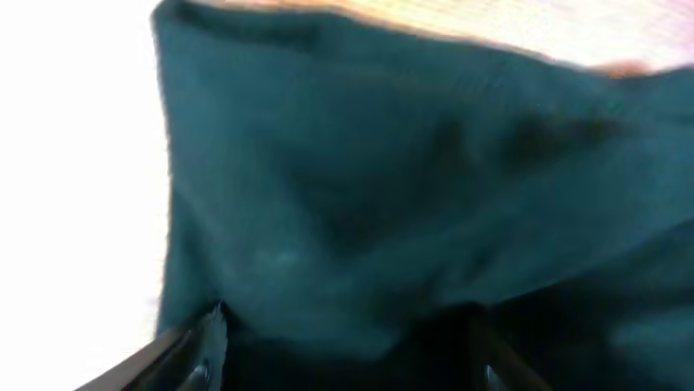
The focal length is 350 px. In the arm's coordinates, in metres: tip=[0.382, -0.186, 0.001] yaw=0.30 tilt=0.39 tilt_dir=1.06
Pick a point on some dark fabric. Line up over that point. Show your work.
Dark fabric: pixel (418, 175)
Where the gripper would land: (341, 315)
Error right in the image ≈ 0.023 m
Error up in the image ≈ 0.039 m
Image right, in the arm's axes = (cos(yaw), sin(yaw)) = (cos(0.30), sin(0.30)) = (0.955, 0.296)
Image up, in the arm's axes = (-sin(yaw), cos(yaw)) = (-0.296, 0.955)
Move = error right * image right + error up * image up = 0.023 * (0.955, 0.296) + 0.039 * (-0.296, 0.955) = (0.010, 0.044) m
Target = tip + move = (0.382, -0.186) + (0.010, 0.044) = (0.392, -0.142) m
Distance to move = sqrt(0.010^2 + 0.044^2) = 0.045 m
Lined up to begin with (within 0.02 m)? 0.045 >= 0.02, so no
